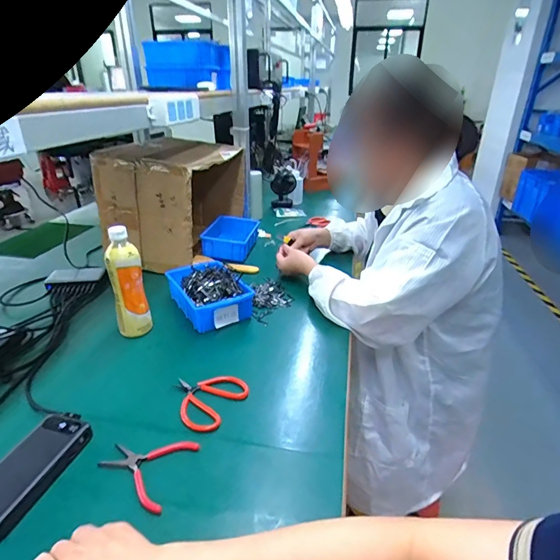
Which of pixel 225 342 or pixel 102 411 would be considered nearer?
pixel 102 411

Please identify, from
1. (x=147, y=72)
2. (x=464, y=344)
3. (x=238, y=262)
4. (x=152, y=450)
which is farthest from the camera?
(x=147, y=72)

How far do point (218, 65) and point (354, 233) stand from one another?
2.282 ft

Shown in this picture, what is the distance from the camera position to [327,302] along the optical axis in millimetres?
823

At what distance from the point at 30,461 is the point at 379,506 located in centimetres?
80.6

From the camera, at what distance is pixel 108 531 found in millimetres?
368

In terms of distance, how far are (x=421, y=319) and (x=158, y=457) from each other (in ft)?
1.75

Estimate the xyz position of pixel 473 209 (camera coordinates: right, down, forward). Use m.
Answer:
(0.360, -0.132, 0.718)

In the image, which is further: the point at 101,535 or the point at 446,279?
the point at 446,279

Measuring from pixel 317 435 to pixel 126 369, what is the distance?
1.212ft

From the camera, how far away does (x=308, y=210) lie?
7.046 ft

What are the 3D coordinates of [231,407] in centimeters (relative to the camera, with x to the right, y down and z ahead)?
(-7.5, 20.0, 60.3)

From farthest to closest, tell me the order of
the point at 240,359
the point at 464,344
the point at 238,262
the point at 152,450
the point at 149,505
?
1. the point at 238,262
2. the point at 464,344
3. the point at 240,359
4. the point at 152,450
5. the point at 149,505

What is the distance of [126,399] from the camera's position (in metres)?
0.63

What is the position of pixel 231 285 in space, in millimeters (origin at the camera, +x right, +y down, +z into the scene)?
(-104, 11, 818)

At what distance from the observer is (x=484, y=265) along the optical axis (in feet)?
2.48

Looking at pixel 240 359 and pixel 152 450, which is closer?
pixel 152 450

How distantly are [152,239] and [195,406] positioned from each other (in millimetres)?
542

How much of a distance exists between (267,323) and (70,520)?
477 mm

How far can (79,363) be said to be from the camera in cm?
72.1

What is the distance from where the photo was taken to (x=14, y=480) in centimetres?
46.9

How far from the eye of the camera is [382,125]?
107.9cm

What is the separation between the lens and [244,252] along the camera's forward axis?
1110 millimetres
